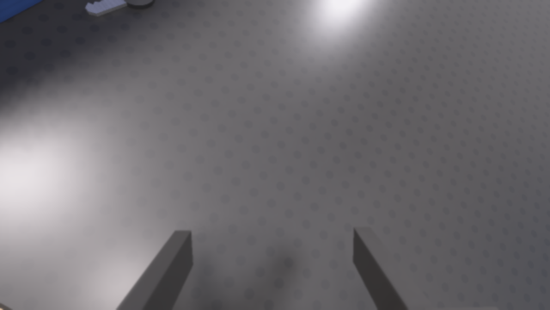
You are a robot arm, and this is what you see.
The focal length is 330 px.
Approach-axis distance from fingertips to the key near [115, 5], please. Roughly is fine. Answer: 70 mm.
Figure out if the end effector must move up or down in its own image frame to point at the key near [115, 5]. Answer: Up.
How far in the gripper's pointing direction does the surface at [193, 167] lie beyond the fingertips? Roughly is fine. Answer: 39 mm.
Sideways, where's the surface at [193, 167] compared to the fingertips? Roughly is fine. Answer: Left by 41 mm.
